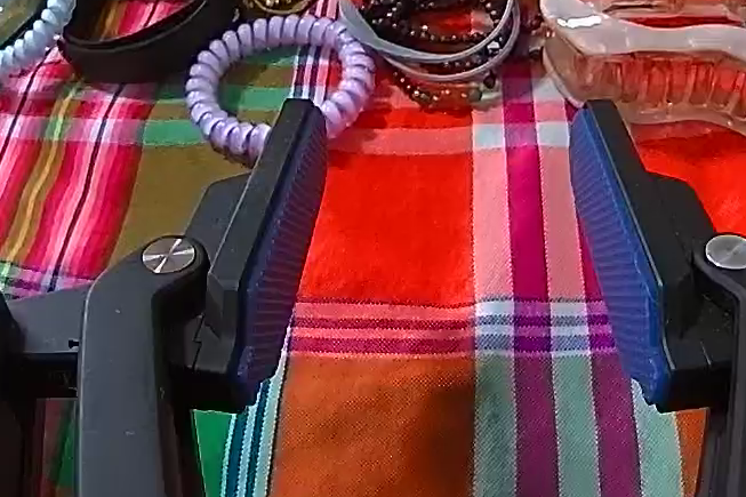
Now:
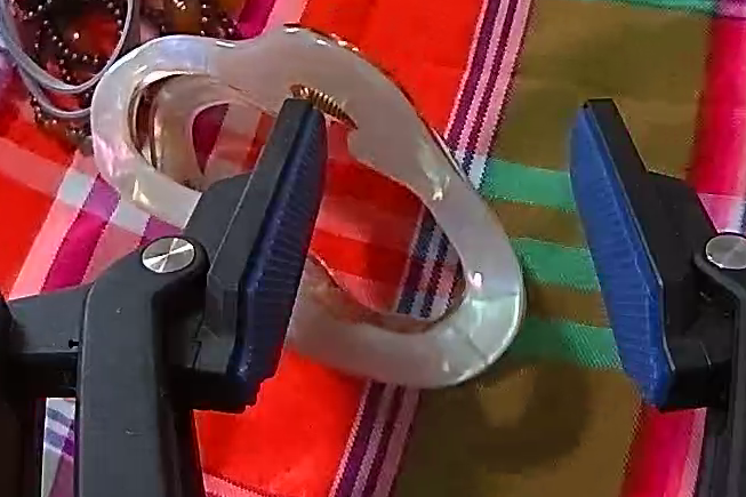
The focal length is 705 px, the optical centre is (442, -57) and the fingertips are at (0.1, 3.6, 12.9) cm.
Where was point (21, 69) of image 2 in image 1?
[396, 61]
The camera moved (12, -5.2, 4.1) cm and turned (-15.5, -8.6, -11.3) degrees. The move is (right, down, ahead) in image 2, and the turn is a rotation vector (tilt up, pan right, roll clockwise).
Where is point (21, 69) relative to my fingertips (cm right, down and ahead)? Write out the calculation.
Same point in image 1: (396, 61)
Lens distortion: too large to triangulate
Depth by eye ≈ 15.1 cm
Right of the camera ≈ -10.5 cm
Down from the camera ≈ 3.1 cm
From the fingertips = (right, down, depth) - fingertips = (-10.5, 3.1, 15.1) - (0.1, 3.6, 12.9) = (-10.6, -0.5, 2.2) cm
Between the fingers? no
